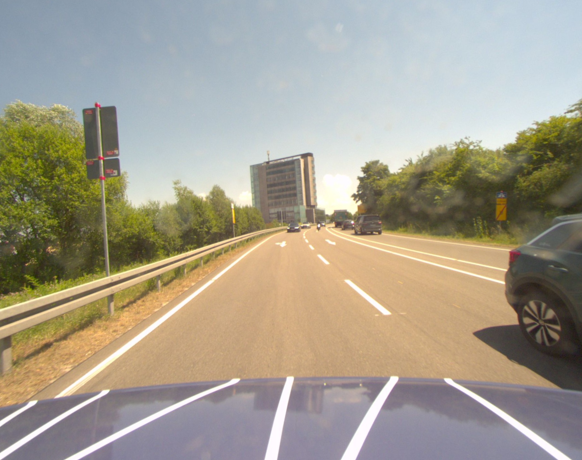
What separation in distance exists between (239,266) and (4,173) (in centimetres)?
1101

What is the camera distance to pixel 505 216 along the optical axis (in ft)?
56.4

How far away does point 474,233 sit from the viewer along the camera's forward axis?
15.4ft

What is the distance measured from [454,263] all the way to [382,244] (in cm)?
1408

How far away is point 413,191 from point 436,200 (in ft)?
17.5

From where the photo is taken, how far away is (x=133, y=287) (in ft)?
19.9

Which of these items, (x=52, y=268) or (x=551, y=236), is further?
(x=52, y=268)

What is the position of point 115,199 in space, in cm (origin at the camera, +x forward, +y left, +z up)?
(2057, 1179, 204)

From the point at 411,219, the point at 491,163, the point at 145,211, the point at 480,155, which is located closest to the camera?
the point at 491,163

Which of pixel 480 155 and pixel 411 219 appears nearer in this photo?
pixel 480 155

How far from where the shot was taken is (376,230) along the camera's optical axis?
27.3 metres

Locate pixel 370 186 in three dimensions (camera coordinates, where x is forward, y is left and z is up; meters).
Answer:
(54.66, -14.25, 7.71)

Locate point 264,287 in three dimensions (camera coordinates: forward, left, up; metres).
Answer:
(7.92, 0.68, -1.48)

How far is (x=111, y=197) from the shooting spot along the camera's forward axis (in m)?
19.4

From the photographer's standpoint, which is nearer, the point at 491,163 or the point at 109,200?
the point at 109,200

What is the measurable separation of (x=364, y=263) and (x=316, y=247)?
7.63m

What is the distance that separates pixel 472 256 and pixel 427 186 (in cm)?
2901

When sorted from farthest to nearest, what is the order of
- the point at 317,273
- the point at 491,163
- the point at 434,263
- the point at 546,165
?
the point at 491,163, the point at 546,165, the point at 434,263, the point at 317,273

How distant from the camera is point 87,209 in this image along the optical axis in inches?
708

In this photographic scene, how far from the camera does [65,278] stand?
1841 centimetres

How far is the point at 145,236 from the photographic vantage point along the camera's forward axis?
26.5 m

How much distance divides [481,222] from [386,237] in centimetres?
653

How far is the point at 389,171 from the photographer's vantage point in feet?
186
